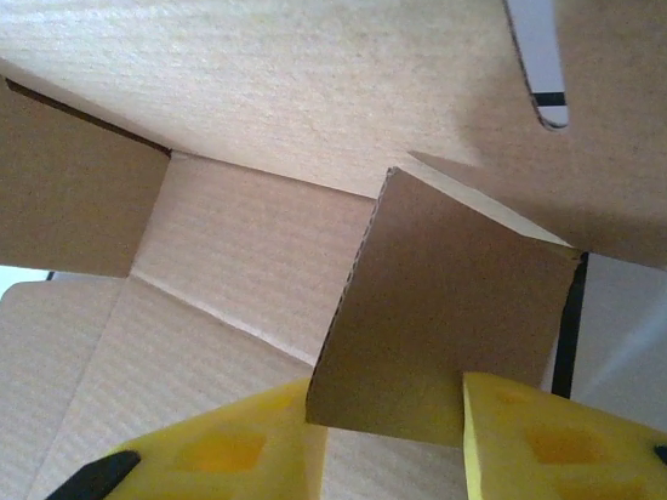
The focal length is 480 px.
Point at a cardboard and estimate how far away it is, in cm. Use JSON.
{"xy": [449, 295], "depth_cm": 8.8}
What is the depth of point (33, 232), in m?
0.178
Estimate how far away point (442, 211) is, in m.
0.084
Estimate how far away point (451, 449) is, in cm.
10.8
